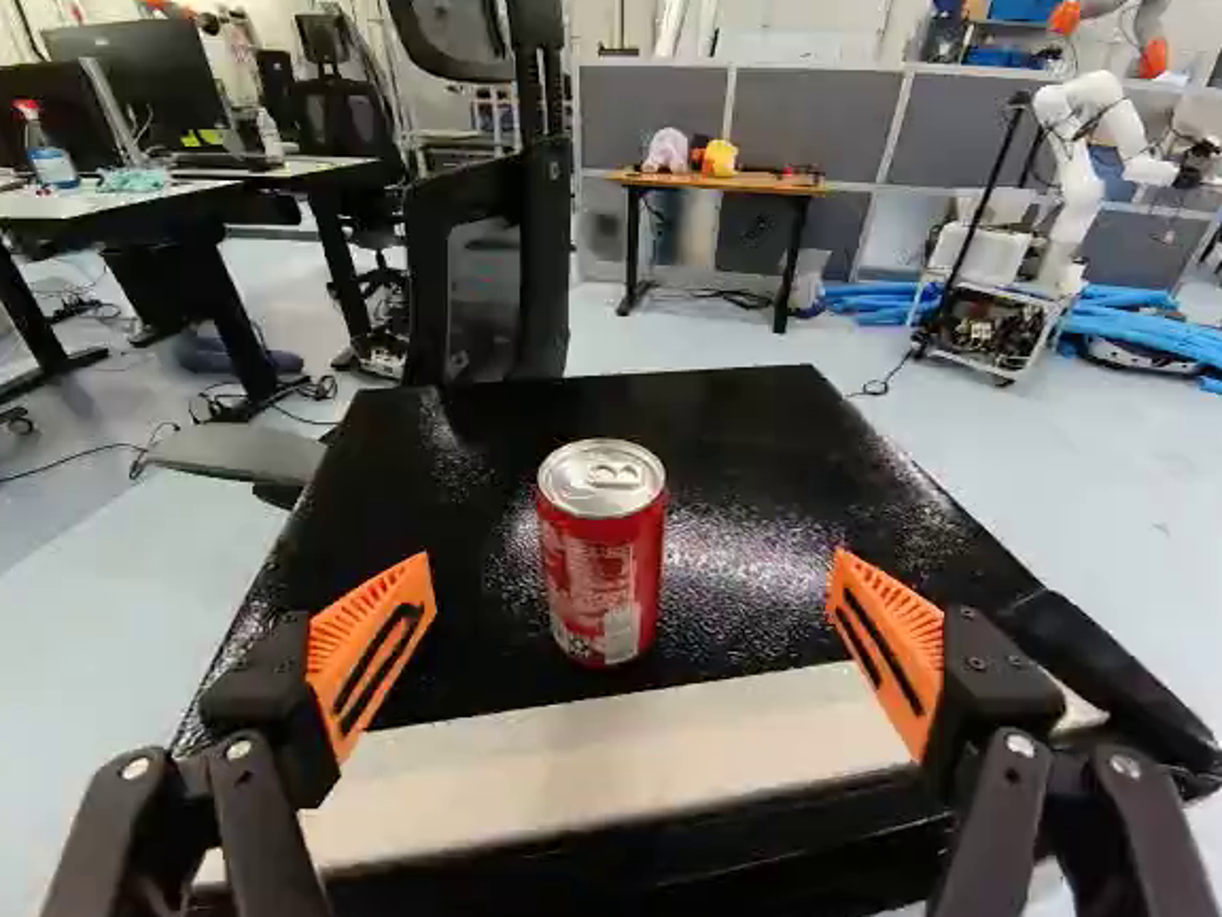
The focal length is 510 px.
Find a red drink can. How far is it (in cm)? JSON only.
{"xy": [599, 565], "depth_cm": 22.0}
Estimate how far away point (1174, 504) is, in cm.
167.9
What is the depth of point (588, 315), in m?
3.045
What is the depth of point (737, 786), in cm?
21.2
